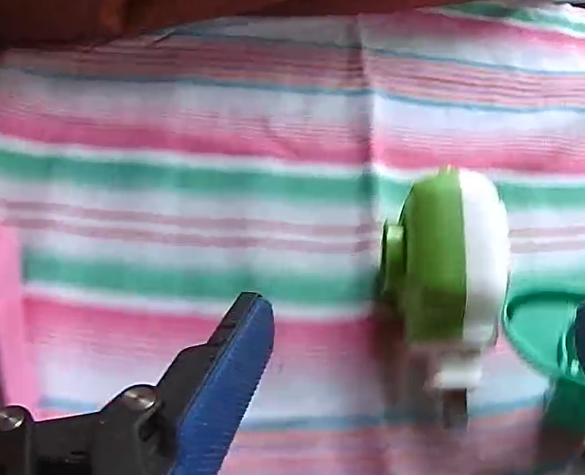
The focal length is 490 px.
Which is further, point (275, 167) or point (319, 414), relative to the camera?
point (275, 167)

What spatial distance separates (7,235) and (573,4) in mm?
398

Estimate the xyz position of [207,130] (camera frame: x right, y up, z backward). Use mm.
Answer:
(-40, 46, -216)

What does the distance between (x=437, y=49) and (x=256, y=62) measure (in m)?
0.100

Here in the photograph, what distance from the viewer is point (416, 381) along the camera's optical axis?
17.9cm

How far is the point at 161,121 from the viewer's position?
216 mm

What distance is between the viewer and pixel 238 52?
23.5 cm

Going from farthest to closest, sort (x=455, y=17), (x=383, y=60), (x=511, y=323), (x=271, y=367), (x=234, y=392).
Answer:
(x=455, y=17) > (x=383, y=60) > (x=271, y=367) > (x=511, y=323) > (x=234, y=392)

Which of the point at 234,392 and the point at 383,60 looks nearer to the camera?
the point at 234,392

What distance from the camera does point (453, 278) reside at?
150 mm

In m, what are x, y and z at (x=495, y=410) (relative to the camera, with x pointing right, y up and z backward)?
(0.076, -0.072, -0.176)

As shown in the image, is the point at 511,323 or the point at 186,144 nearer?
the point at 511,323

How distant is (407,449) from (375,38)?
0.202m

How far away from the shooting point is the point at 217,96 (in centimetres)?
22.4

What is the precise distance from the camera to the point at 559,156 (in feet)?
0.736

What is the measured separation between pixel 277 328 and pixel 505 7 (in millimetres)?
247

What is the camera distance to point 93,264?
7.40 inches

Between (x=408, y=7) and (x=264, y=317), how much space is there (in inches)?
8.24

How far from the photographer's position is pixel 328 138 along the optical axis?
219 millimetres

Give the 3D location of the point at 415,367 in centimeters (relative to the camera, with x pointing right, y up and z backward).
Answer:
(4.5, -5.1, -18.1)

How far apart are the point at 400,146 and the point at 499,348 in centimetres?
10.1

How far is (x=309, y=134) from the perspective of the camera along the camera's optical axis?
219mm

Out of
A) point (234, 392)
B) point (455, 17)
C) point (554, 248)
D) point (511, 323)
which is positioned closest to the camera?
point (234, 392)
